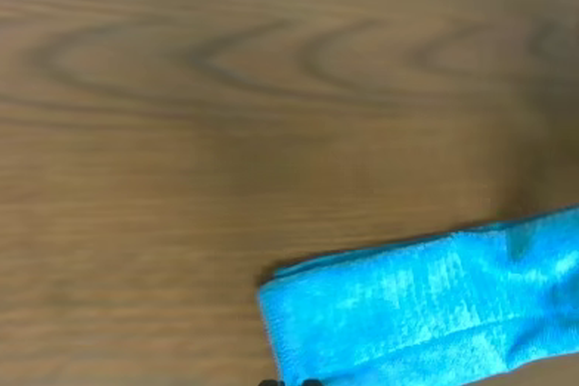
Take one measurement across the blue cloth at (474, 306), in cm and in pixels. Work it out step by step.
Actual size ≈ 10.9 cm
Edges: (457, 233), (490, 374)
Apparent size = √((490 − 457)² + (374 − 233)²) = 145 px
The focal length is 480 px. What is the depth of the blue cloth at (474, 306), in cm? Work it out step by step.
Depth = focal length × actual size ÷ apparent size = 480 × 10.9 ÷ 145 = 36.1 cm
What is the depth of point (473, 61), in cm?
44.6
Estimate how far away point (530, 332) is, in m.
0.367
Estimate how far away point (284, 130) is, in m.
0.382
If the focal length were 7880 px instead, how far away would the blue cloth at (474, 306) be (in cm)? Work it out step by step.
Depth = focal length × actual size ÷ apparent size = 7880 × 10.9 ÷ 145 = 592.4 cm
